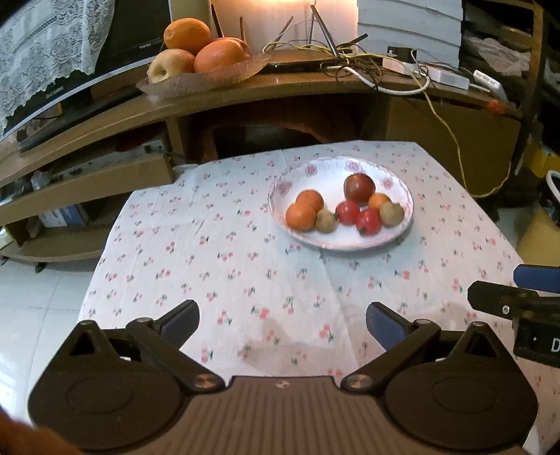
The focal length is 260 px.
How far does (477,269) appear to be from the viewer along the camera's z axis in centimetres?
25.0

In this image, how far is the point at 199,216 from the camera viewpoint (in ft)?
1.161

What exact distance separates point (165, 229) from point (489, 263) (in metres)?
0.437

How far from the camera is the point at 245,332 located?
9.25 inches

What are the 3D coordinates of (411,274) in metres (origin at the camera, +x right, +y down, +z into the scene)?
(0.142, 0.036, 0.262)

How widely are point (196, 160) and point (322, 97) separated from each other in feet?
1.050

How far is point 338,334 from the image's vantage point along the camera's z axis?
0.746 ft

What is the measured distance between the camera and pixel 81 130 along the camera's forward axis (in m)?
0.370

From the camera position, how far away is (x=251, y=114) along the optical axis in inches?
19.05

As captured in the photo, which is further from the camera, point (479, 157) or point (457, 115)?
point (479, 157)

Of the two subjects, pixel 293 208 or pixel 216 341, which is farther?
pixel 293 208

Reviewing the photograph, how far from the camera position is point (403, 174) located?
0.387 metres

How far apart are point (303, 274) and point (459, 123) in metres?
0.496

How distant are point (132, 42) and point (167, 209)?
1.492 feet

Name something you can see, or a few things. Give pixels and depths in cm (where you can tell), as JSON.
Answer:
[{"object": "cherry-print tablecloth", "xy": [245, 273], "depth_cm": 28.4}, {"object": "plate", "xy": [341, 173]}]

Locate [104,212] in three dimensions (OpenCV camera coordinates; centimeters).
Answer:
(-50.1, -8.6, 60.9)

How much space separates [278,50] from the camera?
52.5 cm

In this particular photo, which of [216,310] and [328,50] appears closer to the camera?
[216,310]
